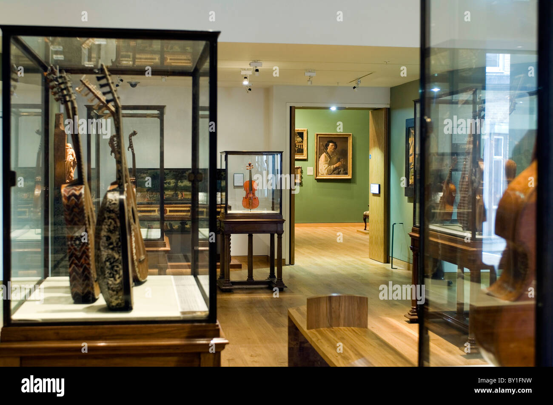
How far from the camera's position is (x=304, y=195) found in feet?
49.4

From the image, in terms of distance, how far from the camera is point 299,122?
1508 cm

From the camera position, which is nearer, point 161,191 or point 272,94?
point 161,191

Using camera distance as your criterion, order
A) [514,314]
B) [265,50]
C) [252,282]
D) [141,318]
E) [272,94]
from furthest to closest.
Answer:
[272,94]
[252,282]
[265,50]
[141,318]
[514,314]

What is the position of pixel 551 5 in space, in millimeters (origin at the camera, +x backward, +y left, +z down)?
(-1079, -538, -385)

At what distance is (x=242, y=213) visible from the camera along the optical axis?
23.1 feet

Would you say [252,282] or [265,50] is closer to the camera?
[265,50]

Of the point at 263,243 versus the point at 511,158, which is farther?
the point at 263,243

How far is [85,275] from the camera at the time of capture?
2.10 m

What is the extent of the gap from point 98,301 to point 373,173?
801 centimetres

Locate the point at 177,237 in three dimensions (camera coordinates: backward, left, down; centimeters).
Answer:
(-232, 42, 15)

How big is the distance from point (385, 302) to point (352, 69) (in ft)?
10.2

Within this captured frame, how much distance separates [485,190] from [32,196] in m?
1.69

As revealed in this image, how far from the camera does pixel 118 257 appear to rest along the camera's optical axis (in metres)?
2.07

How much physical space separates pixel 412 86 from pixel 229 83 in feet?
9.53

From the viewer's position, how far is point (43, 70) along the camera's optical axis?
221 centimetres

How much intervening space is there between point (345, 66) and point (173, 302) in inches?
220

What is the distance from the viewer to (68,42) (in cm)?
212

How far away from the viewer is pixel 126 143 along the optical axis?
2.21m

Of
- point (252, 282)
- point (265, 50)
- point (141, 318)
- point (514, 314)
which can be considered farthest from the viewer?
point (252, 282)

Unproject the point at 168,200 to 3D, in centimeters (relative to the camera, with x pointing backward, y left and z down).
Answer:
(-235, 46, -1)

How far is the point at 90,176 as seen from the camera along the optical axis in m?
2.14

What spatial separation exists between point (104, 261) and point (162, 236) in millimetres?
314
